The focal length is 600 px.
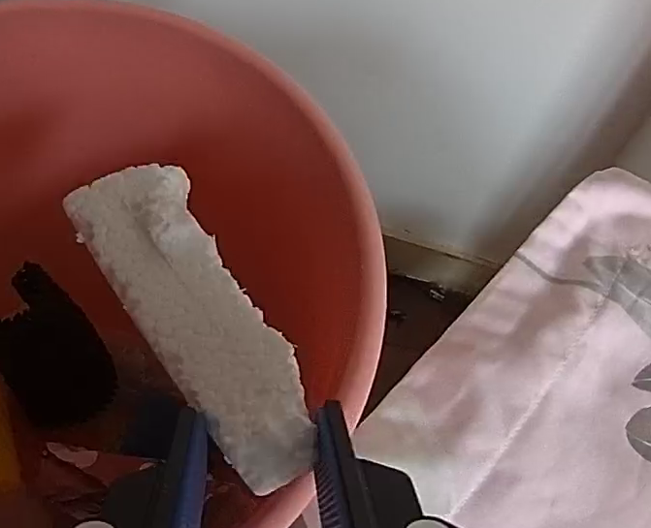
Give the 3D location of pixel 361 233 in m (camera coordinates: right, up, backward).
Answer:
(0.010, 0.008, -0.166)

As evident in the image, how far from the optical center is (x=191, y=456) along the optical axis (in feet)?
0.327

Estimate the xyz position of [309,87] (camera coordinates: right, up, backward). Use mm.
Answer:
(-14, 187, -615)

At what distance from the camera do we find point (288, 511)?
4.75 inches

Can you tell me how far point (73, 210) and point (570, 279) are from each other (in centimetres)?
18.3

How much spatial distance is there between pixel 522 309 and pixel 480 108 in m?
0.435

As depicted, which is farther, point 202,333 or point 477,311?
point 477,311

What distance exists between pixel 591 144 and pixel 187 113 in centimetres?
51.4

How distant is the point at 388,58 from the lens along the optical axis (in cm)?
57.0

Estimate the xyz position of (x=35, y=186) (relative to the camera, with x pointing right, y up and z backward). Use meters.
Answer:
(-0.134, 0.037, -0.252)

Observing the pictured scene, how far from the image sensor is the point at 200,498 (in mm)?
100

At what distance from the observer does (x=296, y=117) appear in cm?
19.2

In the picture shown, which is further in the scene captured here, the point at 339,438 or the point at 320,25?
the point at 320,25

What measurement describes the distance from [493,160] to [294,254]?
0.506 metres

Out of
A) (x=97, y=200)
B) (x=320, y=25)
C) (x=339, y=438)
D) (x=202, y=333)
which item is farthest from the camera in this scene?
(x=320, y=25)

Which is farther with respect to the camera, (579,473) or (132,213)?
(579,473)

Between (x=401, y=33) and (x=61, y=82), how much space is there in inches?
15.76

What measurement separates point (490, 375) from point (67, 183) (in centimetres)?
20.0

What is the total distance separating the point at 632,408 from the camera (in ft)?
0.666

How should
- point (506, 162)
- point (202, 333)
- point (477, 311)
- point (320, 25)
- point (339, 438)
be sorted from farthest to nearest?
point (506, 162) → point (320, 25) → point (477, 311) → point (202, 333) → point (339, 438)

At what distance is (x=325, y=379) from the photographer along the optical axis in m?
0.154

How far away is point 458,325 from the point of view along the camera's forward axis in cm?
20.1

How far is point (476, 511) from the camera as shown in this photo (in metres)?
0.164
